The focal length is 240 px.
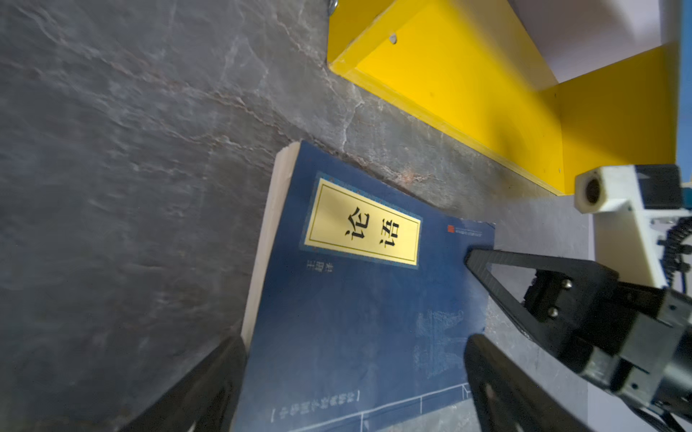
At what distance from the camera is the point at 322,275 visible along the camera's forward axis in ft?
0.388

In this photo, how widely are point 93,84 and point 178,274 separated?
7.1 cm

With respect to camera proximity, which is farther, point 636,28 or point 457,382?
point 636,28

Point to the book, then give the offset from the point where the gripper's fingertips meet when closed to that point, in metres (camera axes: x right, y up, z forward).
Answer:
(356, 299), offset (0.004, 0.007, 0.037)

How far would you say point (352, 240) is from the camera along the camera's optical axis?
13.1cm

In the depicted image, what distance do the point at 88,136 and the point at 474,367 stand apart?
6.19 inches

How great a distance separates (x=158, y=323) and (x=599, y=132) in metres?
0.607

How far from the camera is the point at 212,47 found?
0.362 ft

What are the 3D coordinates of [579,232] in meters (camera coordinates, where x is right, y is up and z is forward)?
(0.523, -0.041, 0.553)

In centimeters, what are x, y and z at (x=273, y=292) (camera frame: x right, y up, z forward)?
(-3.3, -3.2, 10.3)

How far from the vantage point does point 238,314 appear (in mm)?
111

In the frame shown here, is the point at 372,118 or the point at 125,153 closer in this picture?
the point at 125,153

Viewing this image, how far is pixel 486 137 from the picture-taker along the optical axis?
9.98 inches

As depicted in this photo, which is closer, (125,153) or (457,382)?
(125,153)

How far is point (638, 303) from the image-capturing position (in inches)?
5.69

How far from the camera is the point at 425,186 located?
202 millimetres

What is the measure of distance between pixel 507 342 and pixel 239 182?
330 millimetres

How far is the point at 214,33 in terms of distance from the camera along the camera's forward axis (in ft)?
0.365
